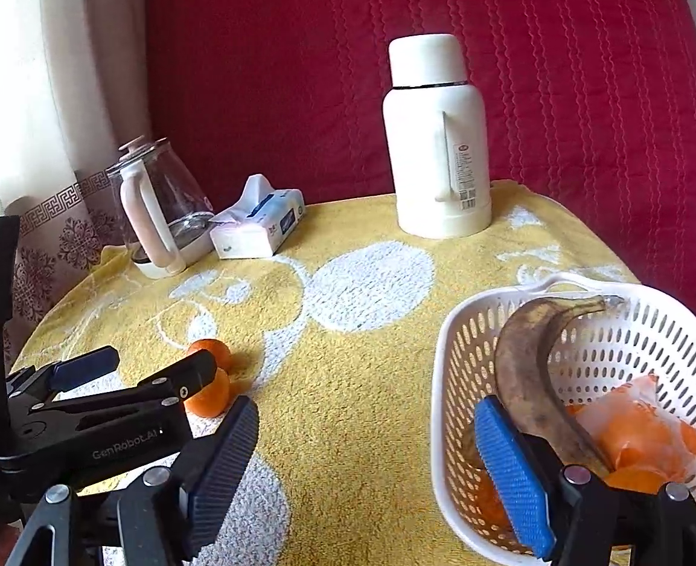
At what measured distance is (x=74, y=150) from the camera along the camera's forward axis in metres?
0.710

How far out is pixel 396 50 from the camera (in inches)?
14.23

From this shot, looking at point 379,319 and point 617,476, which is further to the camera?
point 379,319

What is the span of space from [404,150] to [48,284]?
0.865 meters

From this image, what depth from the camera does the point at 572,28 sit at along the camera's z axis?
26.25 inches

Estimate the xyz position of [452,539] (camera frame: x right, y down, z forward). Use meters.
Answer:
(0.054, 0.133, 0.154)

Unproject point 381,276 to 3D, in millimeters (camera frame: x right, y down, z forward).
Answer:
(34, -6, 375)

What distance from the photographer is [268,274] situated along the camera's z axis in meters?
0.427

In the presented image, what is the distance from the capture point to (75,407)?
0.119m

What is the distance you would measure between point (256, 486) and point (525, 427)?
166 mm

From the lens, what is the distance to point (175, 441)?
119 millimetres

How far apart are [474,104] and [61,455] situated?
450mm

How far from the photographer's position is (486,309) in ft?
0.697

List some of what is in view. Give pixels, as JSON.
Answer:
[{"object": "white basket", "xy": [597, 388]}]

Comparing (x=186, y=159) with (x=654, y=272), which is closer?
(x=654, y=272)

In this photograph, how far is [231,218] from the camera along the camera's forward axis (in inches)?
19.00

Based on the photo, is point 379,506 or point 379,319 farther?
point 379,319

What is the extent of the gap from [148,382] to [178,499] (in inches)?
3.52
